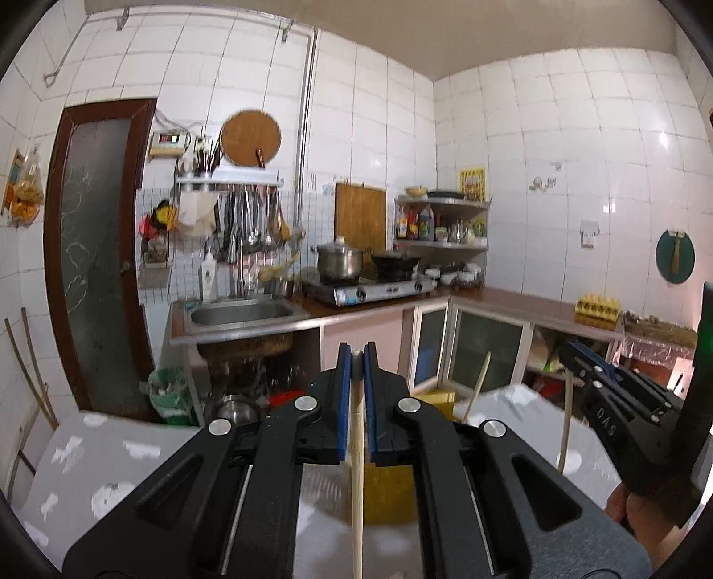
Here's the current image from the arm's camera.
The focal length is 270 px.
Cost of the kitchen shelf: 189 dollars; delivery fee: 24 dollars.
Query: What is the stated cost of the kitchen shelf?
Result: 189 dollars
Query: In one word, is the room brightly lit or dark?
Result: Bright
Query: Report the depth value at the yellow container seen at (392, 495). Tell me briefly.
Result: Maybe 0.8 ft.
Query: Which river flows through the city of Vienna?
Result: The Danube
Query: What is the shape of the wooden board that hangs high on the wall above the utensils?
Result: Round
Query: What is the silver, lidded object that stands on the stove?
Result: A cooking pot
